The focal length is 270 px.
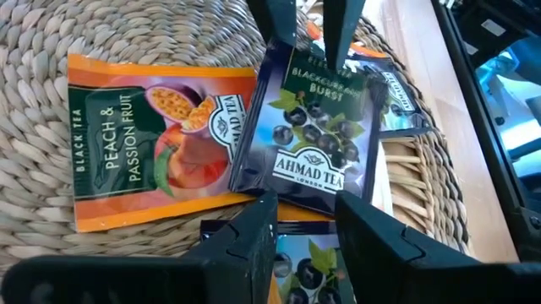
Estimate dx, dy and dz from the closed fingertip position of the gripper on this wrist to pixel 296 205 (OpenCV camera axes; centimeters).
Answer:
(-0.1, 0.2, 0.2)

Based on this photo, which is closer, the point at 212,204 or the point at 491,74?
the point at 212,204

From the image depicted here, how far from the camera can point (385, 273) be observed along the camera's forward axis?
6.5 cm

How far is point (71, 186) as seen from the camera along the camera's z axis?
0.293ft

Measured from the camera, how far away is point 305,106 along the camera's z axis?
0.12 metres

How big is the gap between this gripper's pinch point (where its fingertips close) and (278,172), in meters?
0.01

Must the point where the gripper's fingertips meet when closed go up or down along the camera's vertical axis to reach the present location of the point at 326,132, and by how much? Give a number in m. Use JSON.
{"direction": "up", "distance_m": 0.029}

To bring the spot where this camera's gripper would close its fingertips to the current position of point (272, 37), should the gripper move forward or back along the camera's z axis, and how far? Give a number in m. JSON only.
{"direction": "forward", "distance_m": 0.023}

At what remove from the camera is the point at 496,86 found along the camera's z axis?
1866 millimetres

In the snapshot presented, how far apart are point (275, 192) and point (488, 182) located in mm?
192

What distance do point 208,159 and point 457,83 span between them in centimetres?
26.6

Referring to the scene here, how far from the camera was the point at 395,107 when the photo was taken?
0.565 feet

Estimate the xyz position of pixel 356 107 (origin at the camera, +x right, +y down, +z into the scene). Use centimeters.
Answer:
(4.0, -2.3, 13.2)

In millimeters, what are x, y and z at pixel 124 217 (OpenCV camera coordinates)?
(-48, 21, 89)

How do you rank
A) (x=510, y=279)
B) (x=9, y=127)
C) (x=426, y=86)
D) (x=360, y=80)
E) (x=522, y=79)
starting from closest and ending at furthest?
(x=510, y=279) → (x=9, y=127) → (x=360, y=80) → (x=426, y=86) → (x=522, y=79)

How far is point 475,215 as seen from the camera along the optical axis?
179 millimetres

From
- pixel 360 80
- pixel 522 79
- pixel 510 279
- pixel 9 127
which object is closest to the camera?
pixel 510 279

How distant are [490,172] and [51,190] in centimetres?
27.6

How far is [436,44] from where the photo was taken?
0.935 feet

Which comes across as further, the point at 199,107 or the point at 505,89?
the point at 505,89

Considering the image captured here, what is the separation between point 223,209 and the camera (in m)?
0.10

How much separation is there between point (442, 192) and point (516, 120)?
6.727 feet

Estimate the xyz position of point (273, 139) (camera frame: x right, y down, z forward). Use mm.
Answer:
(0, -6, 116)

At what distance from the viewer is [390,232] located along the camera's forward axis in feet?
0.23

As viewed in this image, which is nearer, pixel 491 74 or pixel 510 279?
pixel 510 279

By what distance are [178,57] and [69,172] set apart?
72 mm

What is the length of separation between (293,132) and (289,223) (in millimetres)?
39
